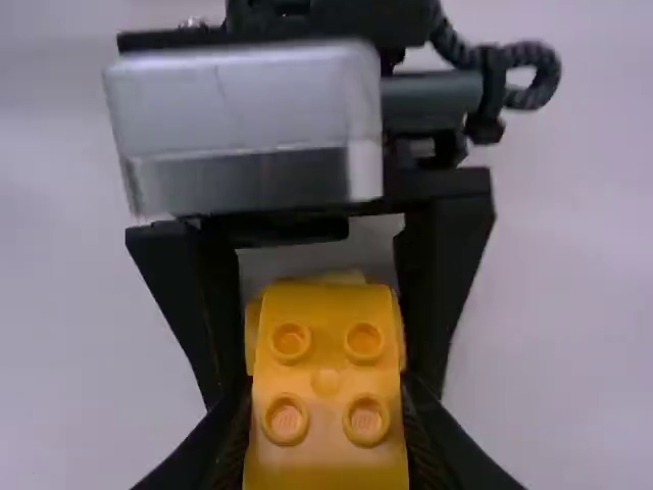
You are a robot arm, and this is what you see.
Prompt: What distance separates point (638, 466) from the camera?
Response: 144 mm

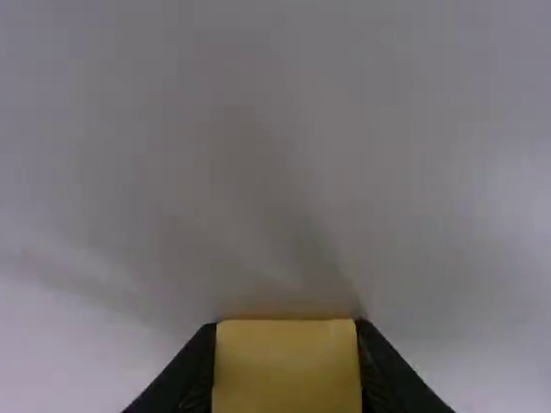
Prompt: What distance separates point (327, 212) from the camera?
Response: 75 mm

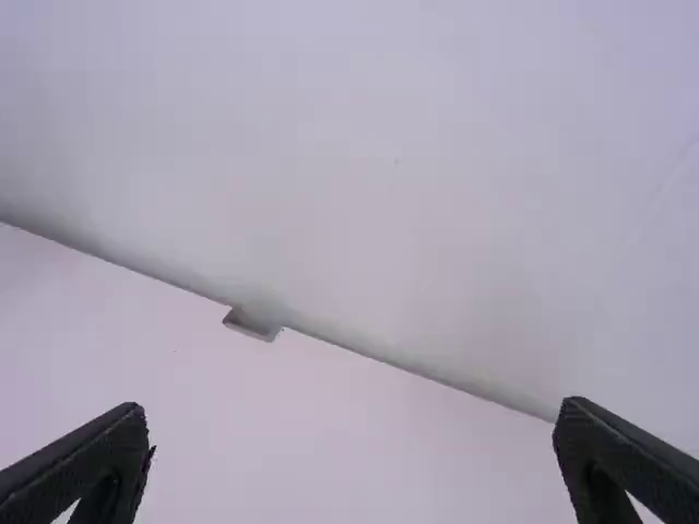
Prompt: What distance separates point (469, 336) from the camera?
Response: 469 mm

